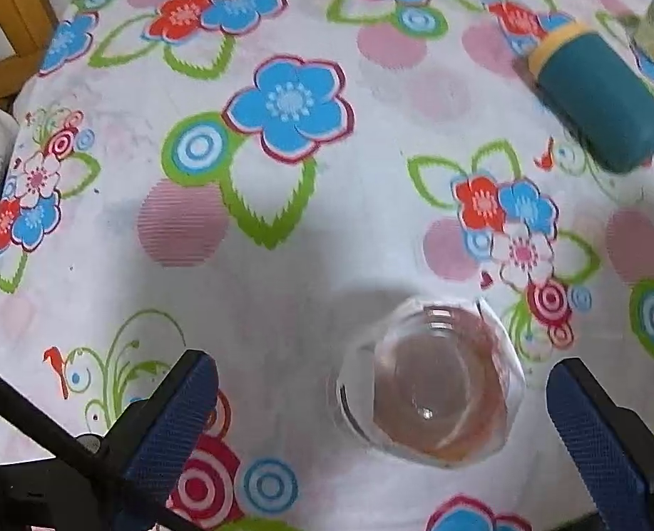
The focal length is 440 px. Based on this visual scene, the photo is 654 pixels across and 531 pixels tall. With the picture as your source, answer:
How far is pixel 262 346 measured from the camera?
0.22 metres

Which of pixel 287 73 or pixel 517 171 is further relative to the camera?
pixel 287 73

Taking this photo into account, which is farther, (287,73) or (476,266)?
(287,73)

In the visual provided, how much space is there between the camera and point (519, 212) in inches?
9.80

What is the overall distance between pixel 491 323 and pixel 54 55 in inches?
15.74

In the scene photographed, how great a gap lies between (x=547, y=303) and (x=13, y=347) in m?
0.32

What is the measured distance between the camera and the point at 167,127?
271mm

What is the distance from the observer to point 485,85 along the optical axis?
0.29 metres

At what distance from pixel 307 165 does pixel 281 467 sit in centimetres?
17.1

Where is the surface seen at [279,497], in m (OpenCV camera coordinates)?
(-0.026, 0.113, 0.192)

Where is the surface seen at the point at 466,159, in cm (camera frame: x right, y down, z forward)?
(8.8, -6.7, 26.2)

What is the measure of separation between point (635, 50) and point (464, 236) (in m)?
0.31

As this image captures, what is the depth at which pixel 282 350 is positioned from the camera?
220 millimetres

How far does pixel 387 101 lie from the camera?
279 mm

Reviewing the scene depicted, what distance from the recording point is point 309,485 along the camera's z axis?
195mm

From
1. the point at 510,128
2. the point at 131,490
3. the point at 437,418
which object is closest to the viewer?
the point at 131,490

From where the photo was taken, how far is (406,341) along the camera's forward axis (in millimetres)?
146

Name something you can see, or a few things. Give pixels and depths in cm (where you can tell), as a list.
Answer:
- teal bottle [600, 99]: 23.3 cm
- flowery worktop [304, 181]: 25.6 cm
- clear glass cup [431, 391]
